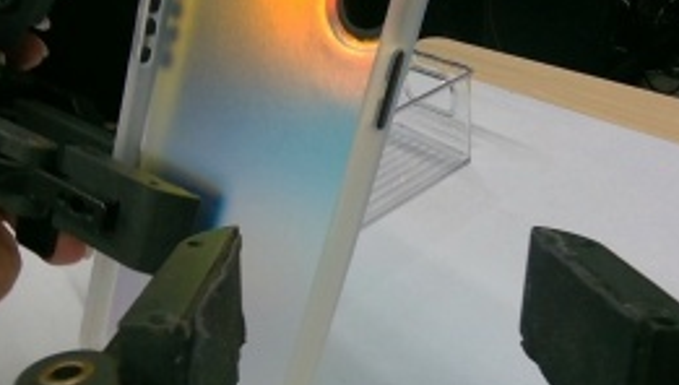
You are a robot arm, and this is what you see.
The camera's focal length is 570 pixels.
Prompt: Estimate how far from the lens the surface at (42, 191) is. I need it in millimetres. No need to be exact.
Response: 147 millimetres.

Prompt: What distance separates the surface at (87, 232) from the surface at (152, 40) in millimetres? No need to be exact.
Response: 54 millimetres.

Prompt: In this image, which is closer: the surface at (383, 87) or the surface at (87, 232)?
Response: The surface at (383, 87).

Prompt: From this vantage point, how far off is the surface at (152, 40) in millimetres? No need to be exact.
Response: 154 millimetres.

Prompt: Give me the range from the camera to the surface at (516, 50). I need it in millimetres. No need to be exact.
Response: 1672 millimetres.

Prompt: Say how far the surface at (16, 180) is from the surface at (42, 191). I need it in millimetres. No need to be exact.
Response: 8 millimetres.

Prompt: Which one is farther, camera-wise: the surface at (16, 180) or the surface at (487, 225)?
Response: The surface at (487, 225).

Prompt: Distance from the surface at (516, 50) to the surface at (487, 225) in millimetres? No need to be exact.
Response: 1435 millimetres.

